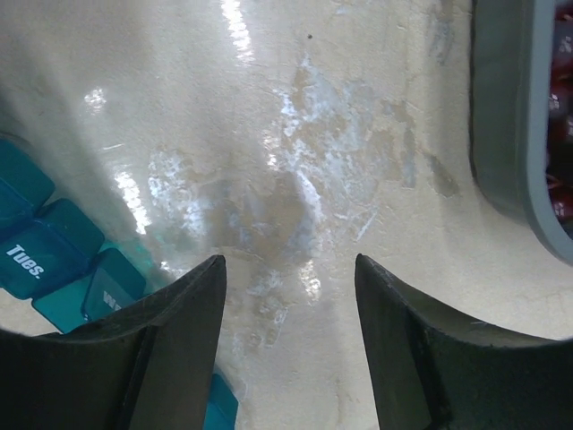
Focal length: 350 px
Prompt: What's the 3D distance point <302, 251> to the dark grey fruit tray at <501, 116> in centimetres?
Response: I get 11.8cm.

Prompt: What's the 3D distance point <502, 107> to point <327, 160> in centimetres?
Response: I get 8.6cm.

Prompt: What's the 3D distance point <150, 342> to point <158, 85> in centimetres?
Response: I get 14.1cm.

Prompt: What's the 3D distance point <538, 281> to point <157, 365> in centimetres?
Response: I get 24.9cm.

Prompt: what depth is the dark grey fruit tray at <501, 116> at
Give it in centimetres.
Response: 16.1cm or so.

